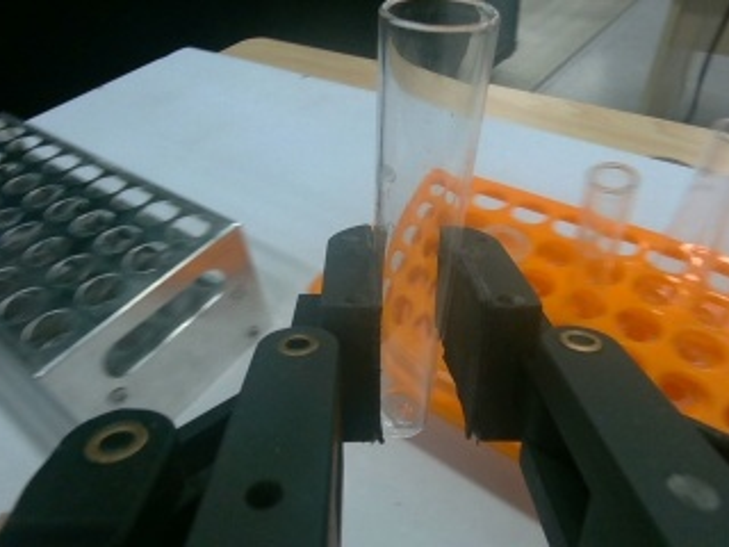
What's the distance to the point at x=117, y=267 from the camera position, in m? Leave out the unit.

0.216

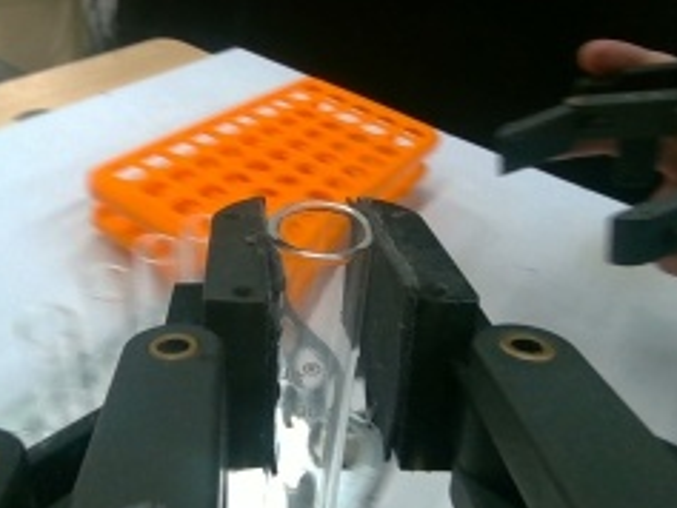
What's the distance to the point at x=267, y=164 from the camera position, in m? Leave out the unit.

0.383

